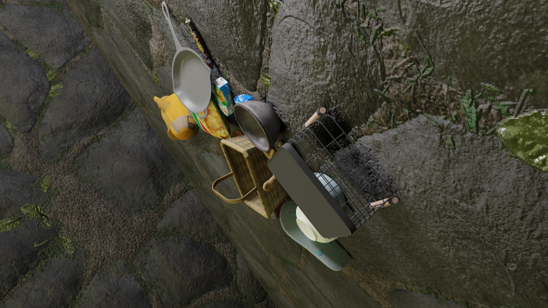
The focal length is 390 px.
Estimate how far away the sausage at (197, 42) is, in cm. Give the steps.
Endpoints: (186, 17), (212, 66)
True size: about 15.3 cm
Size in the image = sqrt((212 - 186)^2 + (66 - 17)^2) = 55 px
Distance = focal length * true size / size in the image = 390 * 15.3 / 55 = 108.5 cm
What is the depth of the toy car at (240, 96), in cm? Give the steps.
Endpoints: (228, 89), (253, 99)
True size: about 7.2 cm
Size in the image = sqrt((253 - 228)^2 + (99 - 89)^2) = 27 px
Distance = focal length * true size / size in the image = 390 * 7.2 / 27 = 104.0 cm
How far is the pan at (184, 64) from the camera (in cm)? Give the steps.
Endpoints: (163, 1), (200, 112)
True size: about 34.7 cm
Size in the image = sqrt((200 - 163)^2 + (112 - 1)^2) = 117 px
Distance = focal length * true size / size in the image = 390 * 34.7 / 117 = 115.7 cm
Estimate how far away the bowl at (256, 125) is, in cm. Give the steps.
Endpoints: (260, 100), (261, 150)
True size: about 12.7 cm
Size in the image = sqrt((261 - 260)^2 + (150 - 100)^2) = 50 px
Distance = focal length * true size / size in the image = 390 * 12.7 / 50 = 99.1 cm
